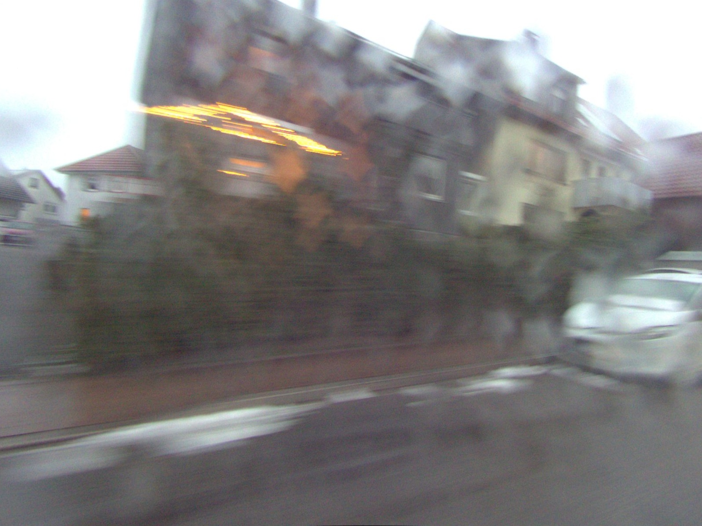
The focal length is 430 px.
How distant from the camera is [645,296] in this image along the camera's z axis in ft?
20.0

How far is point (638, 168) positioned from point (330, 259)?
849 inches

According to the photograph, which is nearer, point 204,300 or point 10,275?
point 204,300

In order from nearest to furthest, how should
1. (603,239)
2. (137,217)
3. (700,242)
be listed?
1. (137,217)
2. (603,239)
3. (700,242)

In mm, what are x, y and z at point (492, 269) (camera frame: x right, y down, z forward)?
(2737, 119, 8226)

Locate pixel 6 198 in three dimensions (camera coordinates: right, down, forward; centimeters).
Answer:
(-2860, -517, 3716)

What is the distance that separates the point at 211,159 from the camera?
618 cm

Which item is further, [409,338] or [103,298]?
[409,338]

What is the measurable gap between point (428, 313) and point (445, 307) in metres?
0.36

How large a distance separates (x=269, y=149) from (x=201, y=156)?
39.1 inches

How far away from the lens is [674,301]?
18.9 feet

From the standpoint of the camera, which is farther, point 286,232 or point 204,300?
point 286,232

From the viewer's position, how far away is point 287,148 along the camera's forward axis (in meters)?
6.72

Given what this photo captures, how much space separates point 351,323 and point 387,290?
2.59 ft

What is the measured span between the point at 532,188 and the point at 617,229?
6819 mm

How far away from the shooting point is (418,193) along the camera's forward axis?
1199cm

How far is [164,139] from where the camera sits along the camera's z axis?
19.2ft

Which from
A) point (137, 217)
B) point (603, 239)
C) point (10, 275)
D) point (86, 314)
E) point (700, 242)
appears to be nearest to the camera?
point (86, 314)

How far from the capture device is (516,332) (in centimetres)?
840

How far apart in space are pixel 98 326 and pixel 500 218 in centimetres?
1425

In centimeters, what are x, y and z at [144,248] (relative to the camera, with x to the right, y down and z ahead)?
(-251, -17, 537)

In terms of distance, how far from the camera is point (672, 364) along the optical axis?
5379 mm

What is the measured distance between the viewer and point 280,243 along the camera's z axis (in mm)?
6296
